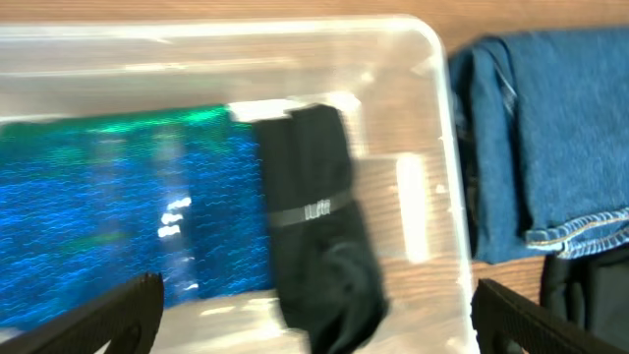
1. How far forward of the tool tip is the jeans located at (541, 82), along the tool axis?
Estimated 0.279 m.
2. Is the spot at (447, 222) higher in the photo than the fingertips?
Yes.
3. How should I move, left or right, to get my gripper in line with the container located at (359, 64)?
I'm going with right.
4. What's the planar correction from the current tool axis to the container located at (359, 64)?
Go 0.036 m to the right and 0.041 m up.
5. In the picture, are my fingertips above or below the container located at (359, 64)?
The fingertips appear below the container located at (359, 64) in the picture.
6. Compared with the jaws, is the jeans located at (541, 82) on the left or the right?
It's right for the jeans located at (541, 82).
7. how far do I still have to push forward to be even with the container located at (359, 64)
Approximately 0.207 m.
